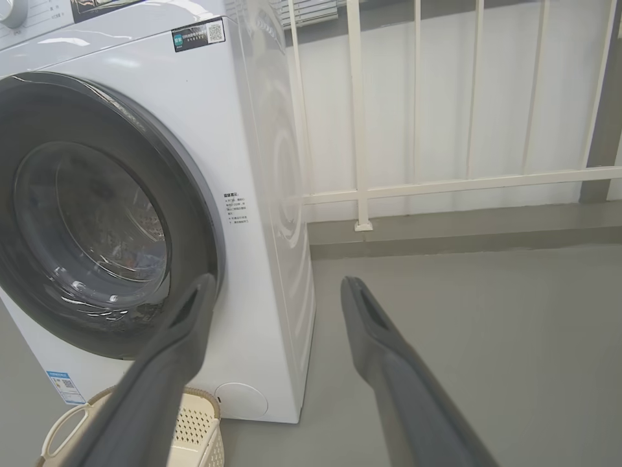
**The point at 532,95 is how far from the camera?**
4.1 ft

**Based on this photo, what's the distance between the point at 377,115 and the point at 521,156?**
1.9 ft

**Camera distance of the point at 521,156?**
4.6 ft

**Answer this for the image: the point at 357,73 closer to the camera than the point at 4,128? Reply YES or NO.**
NO

